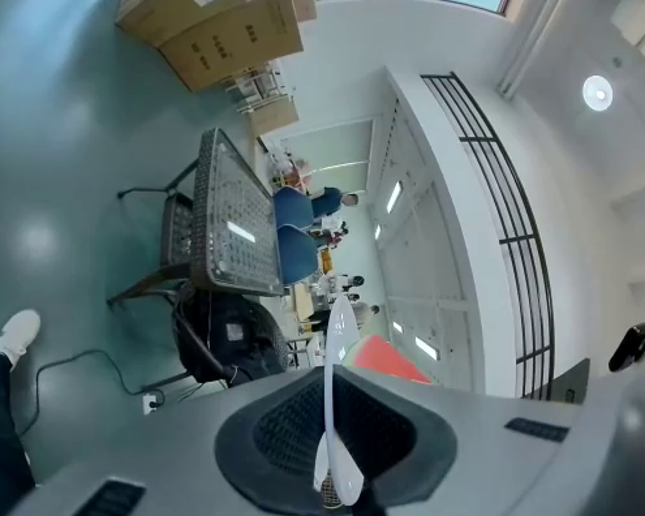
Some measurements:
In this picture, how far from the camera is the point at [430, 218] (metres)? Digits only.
3.18
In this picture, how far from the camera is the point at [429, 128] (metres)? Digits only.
2.23
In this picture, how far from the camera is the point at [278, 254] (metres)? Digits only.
1.17
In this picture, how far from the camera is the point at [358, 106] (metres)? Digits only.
3.44
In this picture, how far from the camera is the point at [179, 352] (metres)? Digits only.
0.61
